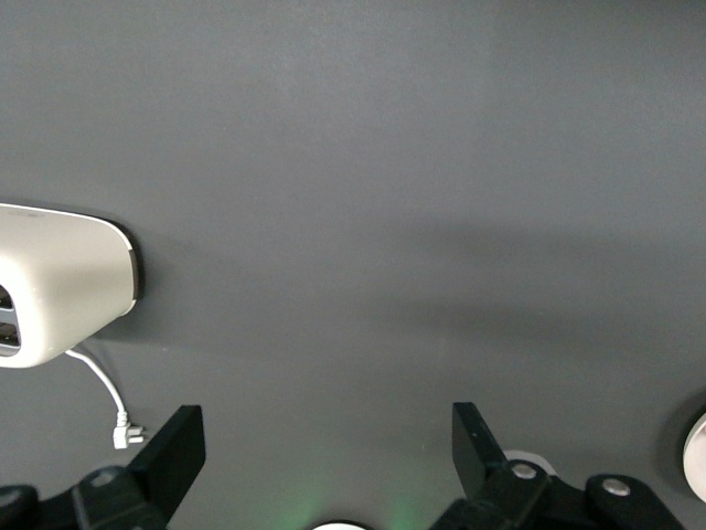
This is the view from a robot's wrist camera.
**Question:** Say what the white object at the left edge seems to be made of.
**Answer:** Smooth, glossy plastic

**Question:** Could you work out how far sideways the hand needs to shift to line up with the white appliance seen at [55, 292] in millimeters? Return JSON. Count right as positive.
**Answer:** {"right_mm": -290}

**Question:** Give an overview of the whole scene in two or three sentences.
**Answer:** A mostly bare grey surface fills the view, with a rounded white appliance partly visible at the left and its white cord and plug lying beside it. Two black gripper fingers reach in from the bottom corners. Parts of other white, rounded objects show at the bottom and right edges.

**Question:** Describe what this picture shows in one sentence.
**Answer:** A white appliance with a short white cord and plug lies on a plain grey surface, with black gripper fingers at the bottom of the view.

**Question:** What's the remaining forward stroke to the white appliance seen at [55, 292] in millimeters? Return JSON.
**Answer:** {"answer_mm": 261}

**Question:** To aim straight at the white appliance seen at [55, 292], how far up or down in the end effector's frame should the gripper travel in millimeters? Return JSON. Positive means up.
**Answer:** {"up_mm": 17}

